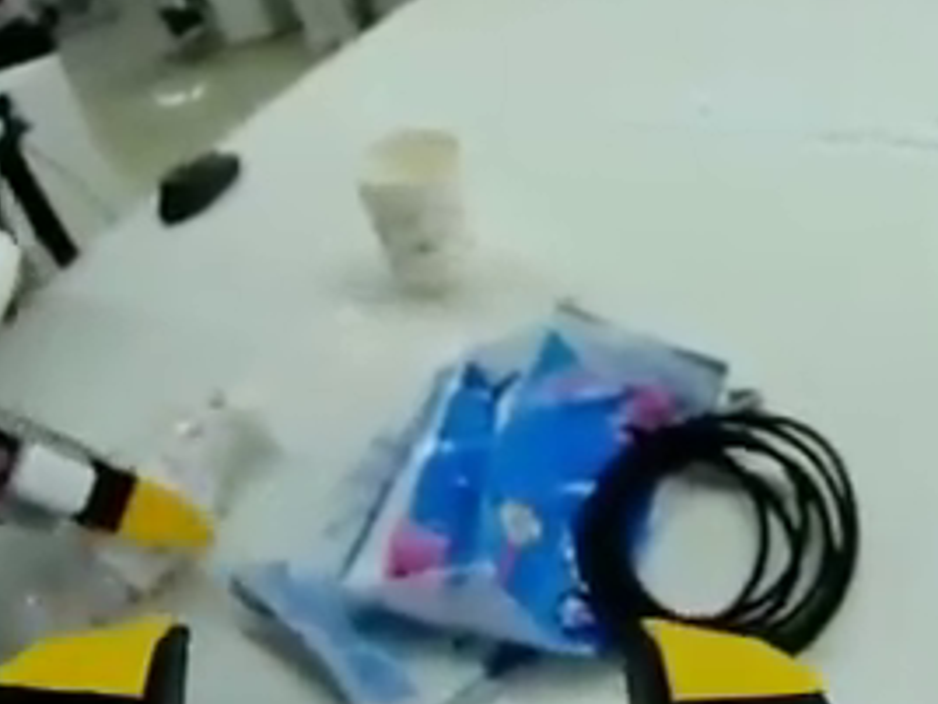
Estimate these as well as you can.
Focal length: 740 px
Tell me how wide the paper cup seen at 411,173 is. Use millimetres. 52
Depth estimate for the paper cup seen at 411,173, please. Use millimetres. 432
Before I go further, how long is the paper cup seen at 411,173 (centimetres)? 9.8
